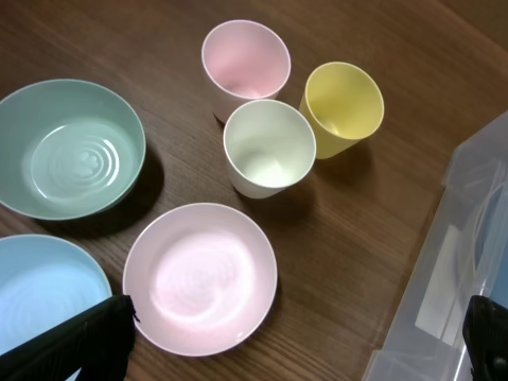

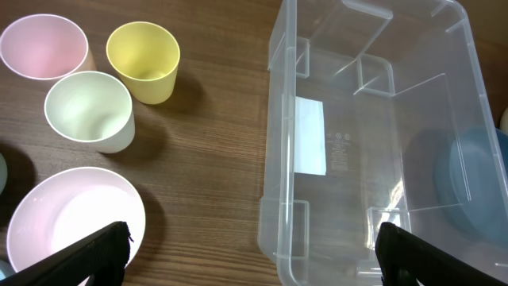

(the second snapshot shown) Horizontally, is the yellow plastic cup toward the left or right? left
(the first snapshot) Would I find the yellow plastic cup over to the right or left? right
